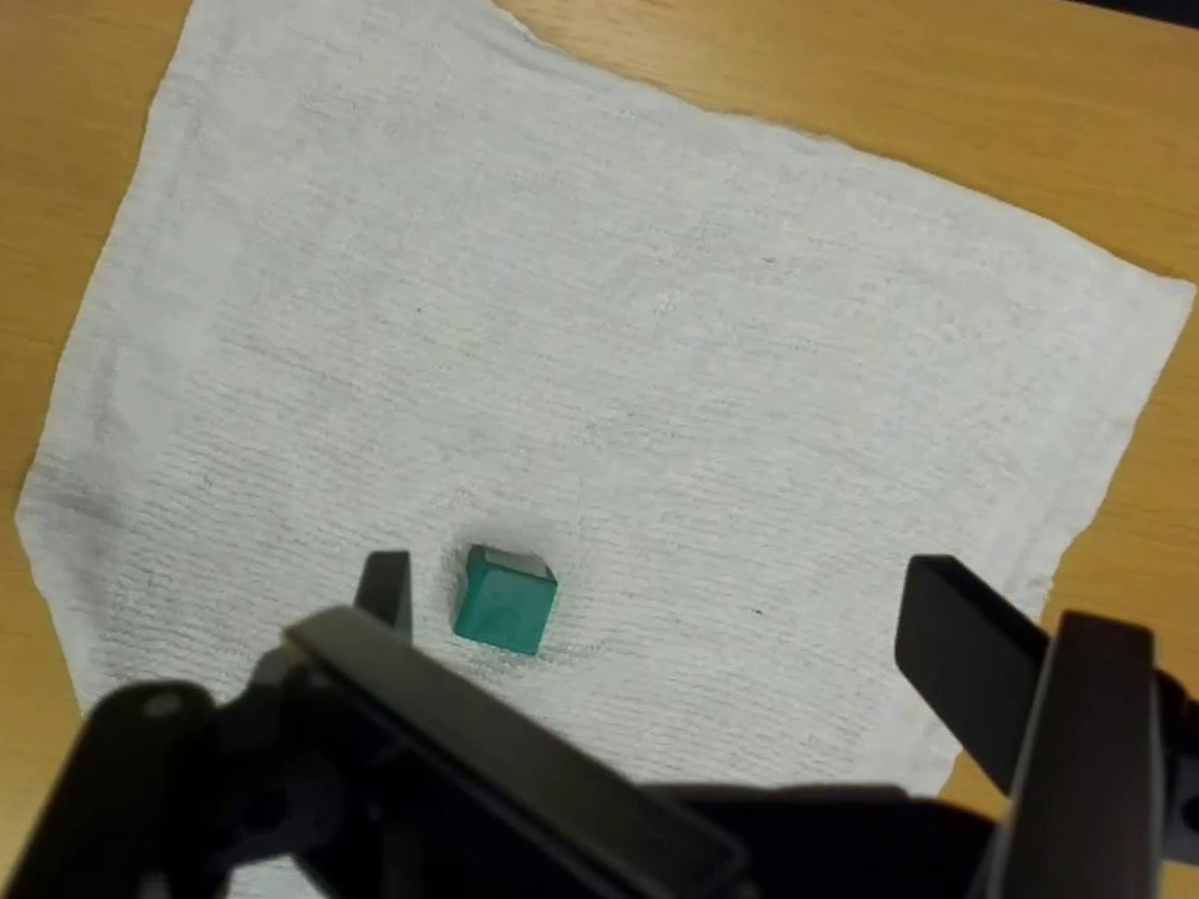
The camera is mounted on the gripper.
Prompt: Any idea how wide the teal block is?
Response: My estimate is 36 millimeters.

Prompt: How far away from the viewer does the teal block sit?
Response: Roughly 362 millimeters from the viewpoint.

